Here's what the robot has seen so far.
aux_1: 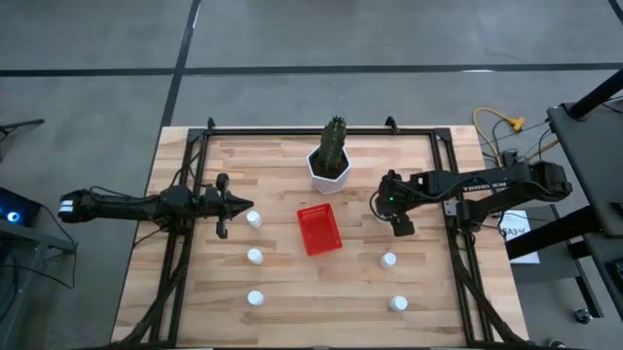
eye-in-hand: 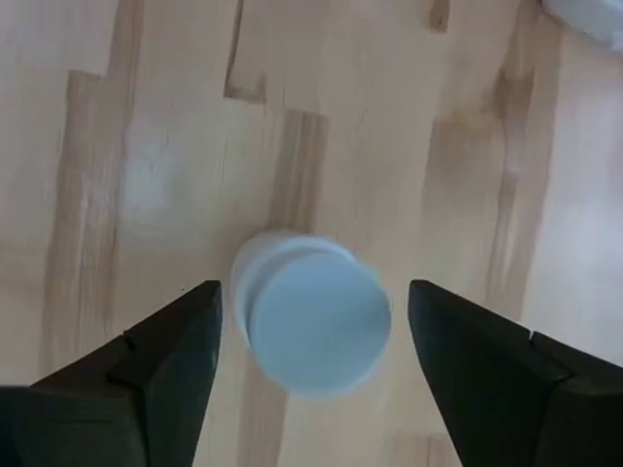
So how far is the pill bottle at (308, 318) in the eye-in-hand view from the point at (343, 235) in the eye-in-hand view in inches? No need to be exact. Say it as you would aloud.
Three inches.
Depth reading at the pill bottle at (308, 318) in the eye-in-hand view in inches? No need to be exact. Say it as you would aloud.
Four inches.
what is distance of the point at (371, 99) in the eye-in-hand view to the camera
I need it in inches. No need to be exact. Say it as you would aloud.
Seven inches.
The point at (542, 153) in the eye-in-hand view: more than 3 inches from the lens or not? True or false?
True.
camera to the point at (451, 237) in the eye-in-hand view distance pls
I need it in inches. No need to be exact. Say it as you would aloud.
Seven inches.
